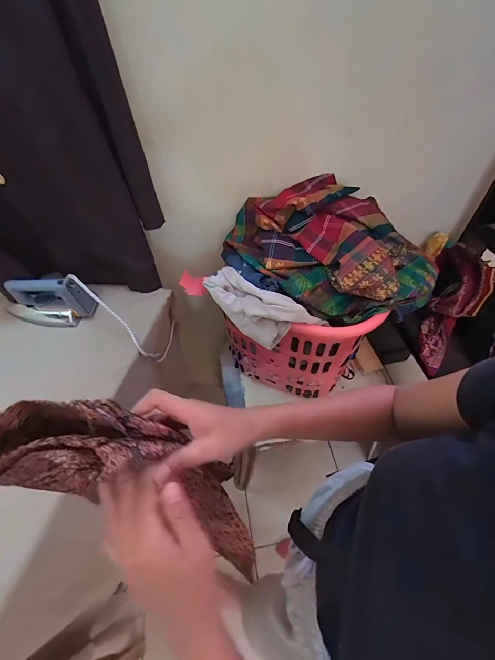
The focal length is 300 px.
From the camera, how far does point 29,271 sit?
0.71 metres

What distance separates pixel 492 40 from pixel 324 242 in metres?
0.38

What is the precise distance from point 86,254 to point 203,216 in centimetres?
33.6

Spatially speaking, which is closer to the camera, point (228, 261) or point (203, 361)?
point (228, 261)

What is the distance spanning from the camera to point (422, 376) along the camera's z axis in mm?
1226

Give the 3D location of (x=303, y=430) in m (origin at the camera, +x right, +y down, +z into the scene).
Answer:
(0.067, 0.120, 0.357)

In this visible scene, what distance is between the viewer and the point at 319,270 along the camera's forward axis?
69.1cm

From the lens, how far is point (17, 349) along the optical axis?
2.973 feet

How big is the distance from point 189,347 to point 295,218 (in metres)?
0.55

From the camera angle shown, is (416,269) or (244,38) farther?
(416,269)

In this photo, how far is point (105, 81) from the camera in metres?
0.51

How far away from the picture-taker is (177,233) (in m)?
0.90

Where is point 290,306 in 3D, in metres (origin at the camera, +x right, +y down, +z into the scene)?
(0.086, -0.048, 0.600)

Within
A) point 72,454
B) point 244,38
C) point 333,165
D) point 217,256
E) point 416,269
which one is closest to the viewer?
point 72,454

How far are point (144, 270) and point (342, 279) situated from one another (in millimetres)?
486

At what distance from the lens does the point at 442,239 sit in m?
0.90

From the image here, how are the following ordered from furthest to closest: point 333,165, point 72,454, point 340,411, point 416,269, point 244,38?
point 333,165, point 416,269, point 244,38, point 340,411, point 72,454

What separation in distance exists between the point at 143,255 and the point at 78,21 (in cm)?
40.0

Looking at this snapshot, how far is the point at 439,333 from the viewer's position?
0.79 meters

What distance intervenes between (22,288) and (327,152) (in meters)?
0.77

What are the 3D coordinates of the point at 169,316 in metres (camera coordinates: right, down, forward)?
(-0.218, -0.037, 0.834)

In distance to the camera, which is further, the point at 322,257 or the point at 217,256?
the point at 217,256

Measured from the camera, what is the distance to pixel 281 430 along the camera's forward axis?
1.129 ft
